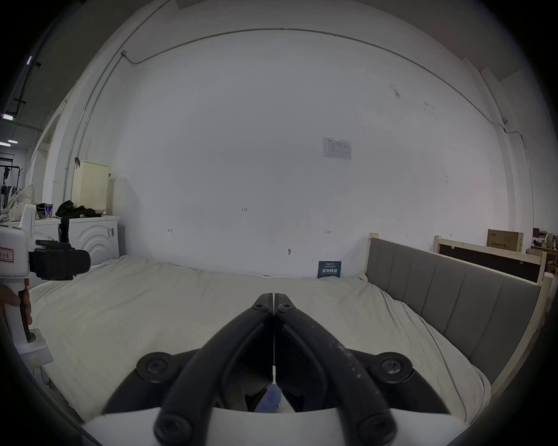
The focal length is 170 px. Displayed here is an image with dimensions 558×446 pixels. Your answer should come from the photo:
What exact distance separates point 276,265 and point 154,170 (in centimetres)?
133.4

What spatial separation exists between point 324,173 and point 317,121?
0.43 metres

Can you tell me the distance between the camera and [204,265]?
1215 mm

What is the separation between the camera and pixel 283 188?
3.898ft

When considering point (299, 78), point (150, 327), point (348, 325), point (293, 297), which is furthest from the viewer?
point (299, 78)

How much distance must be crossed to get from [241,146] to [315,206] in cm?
70.6

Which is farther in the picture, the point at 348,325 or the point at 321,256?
the point at 321,256

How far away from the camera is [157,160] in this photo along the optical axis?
1.19 metres

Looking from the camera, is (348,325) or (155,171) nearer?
(348,325)

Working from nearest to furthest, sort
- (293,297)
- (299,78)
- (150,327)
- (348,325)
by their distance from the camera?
(150,327), (348,325), (293,297), (299,78)

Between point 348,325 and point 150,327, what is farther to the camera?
point 348,325

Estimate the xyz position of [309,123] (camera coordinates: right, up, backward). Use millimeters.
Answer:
(238, 774, -1157)

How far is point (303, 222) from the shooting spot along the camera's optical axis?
1.20 m

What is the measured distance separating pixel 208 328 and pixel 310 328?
0.62 metres

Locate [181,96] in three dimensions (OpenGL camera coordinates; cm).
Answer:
(-93.0, 120.8, -114.4)

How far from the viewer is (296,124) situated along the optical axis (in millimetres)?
1158

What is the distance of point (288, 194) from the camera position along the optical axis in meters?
1.19

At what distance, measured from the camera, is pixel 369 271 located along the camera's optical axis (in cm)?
103.7

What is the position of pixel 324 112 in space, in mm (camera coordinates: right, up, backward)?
(366, 890, -1149)

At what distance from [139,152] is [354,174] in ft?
6.44

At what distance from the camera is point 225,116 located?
115.5cm

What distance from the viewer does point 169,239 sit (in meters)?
1.22

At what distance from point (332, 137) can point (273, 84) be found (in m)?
0.69
